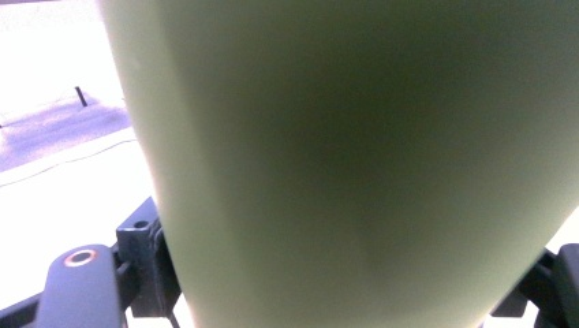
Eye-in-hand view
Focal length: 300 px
Which is farther out, the spot at (21,53) or the spot at (152,256)?
Answer:
the spot at (21,53)
What is the distance between the spot at (66,144) and the spot at (58,29), measured point to point?
Answer:
64.4 centimetres
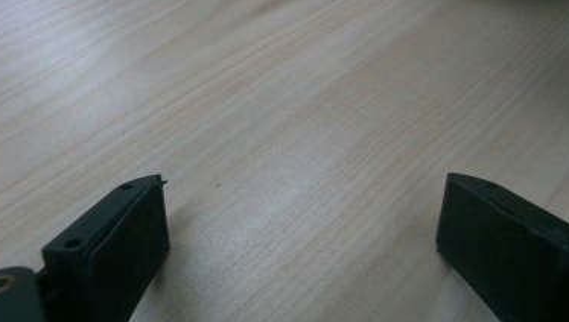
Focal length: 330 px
Which is farther out, the spot at (35,161) or the spot at (92,41)?
Answer:
the spot at (92,41)
What is the distance between the spot at (92,41) and the spot at (225,2), measured point to point?
Answer:
6.4 centimetres
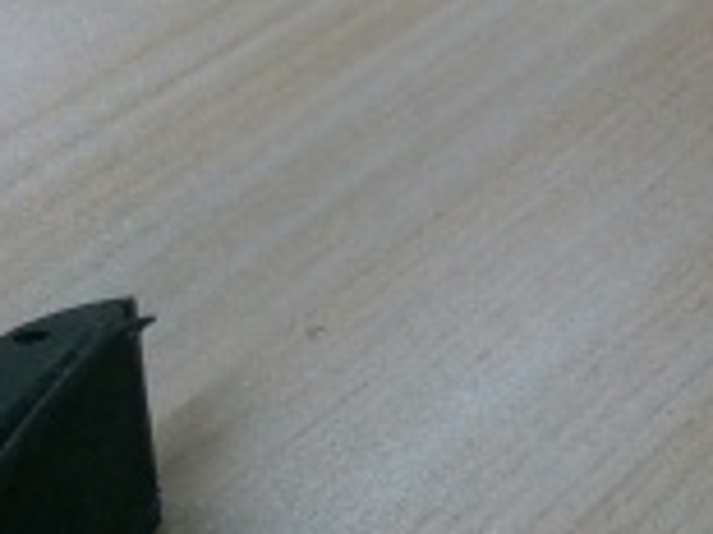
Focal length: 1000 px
What is the distance between the spot at (701,370) and the spot at (365,255), measured point to point?
Answer:
4.1 centimetres
